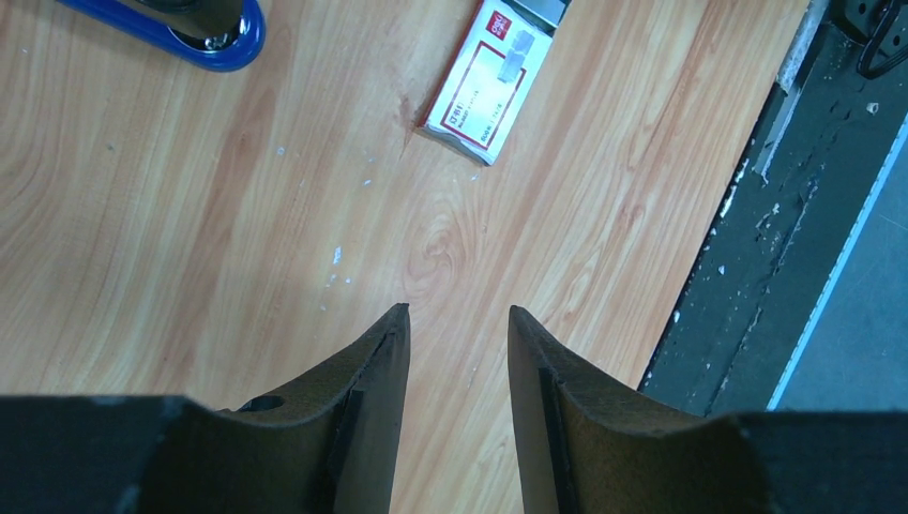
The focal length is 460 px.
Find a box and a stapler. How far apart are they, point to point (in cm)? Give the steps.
Box: at (483, 90), depth ≈ 21.6 cm
Stapler: at (209, 31), depth ≈ 15.1 cm
Gap across the image ≈ 9.4 cm
Depth gap = 21.6 - 15.1 = 6.5 cm
Total distance = √(gap across the image² + depth gap²) = √(9.4² + 6.5²) = 11.4 cm
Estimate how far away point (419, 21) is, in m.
0.212
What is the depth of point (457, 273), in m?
0.246
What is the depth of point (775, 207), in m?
0.305
